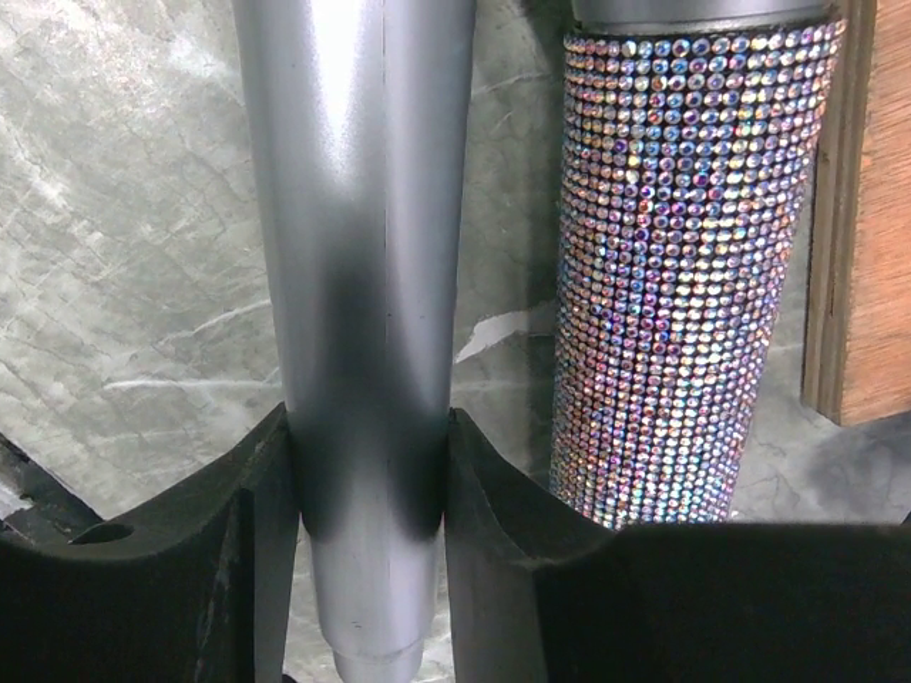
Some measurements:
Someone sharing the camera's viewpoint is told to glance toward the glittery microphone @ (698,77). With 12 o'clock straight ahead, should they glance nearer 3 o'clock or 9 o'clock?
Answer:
3 o'clock
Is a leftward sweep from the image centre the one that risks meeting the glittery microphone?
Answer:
No
